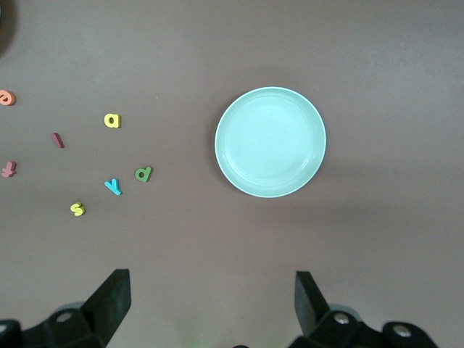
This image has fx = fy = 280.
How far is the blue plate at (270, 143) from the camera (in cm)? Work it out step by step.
Actual span ~ 19.8 cm
Opposite edges: (214, 142), (325, 142)
Span in the image = 325 - 214 = 111 px
Depth = focal length * actual span / span in the image = 280 * 19.8 / 111 = 49.9 cm
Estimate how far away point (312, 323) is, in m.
0.119
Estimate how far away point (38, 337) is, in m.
0.100
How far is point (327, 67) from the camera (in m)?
0.491
